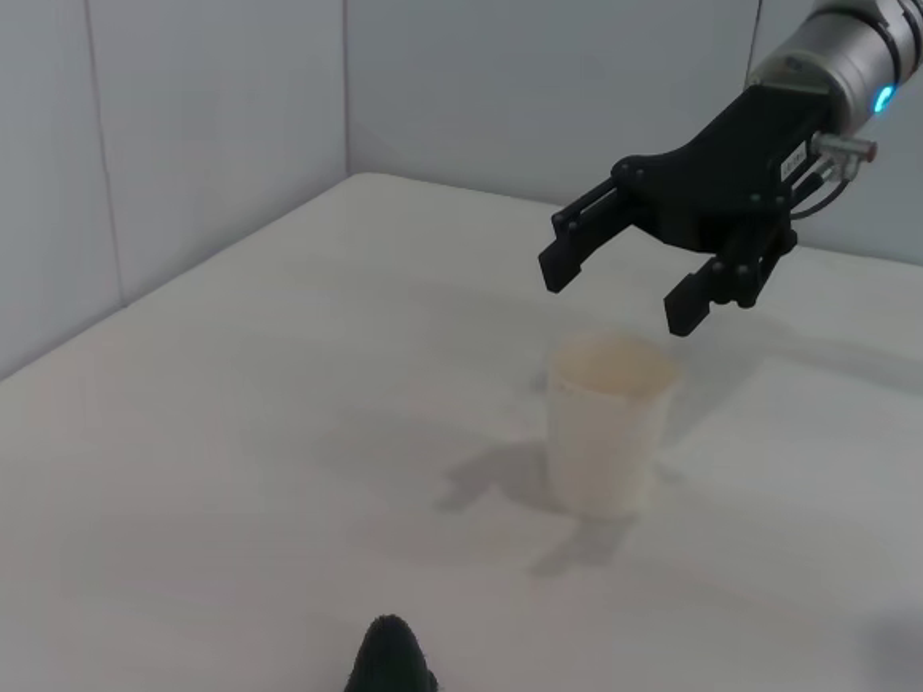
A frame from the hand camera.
(1) For a two-finger grasp, how wide is the cup in cm? No need to be exact. Use a full sentence.
Solution: The cup has a width of 6 cm.
(2) Longest side of the cup — how long in cm? No need to be exact. Use a full sentence.
Solution: Measured along its longest side, the cup is about 10 cm.
